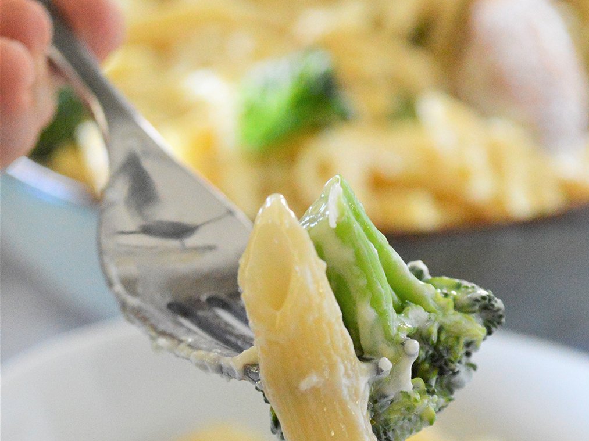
### How far does the single penne piece at 312,383 lie from the point of view of this shot? I need it in centimeters. A rough figure will do.
Approx. 22 centimetres.

### How far away from the viewer does the broccoli floret at 397,318 sit? I need it in centimeters. A rough figure will do.
Approx. 23 centimetres.

